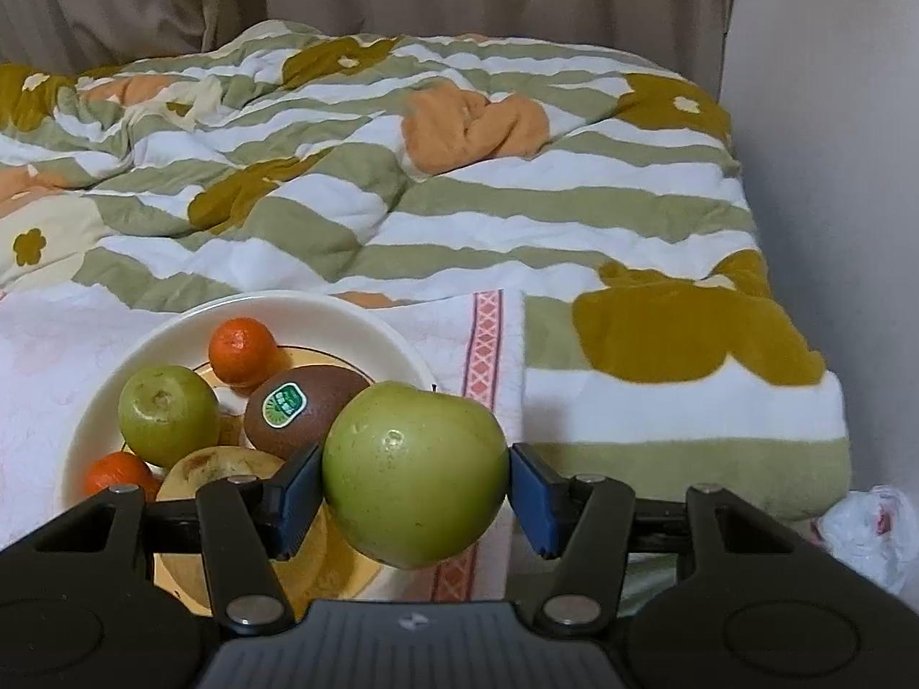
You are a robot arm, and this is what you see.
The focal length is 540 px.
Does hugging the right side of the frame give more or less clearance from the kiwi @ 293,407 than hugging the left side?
more
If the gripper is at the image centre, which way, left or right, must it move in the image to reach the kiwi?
left
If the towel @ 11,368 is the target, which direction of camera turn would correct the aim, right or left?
left
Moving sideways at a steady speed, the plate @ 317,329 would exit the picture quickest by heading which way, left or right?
left
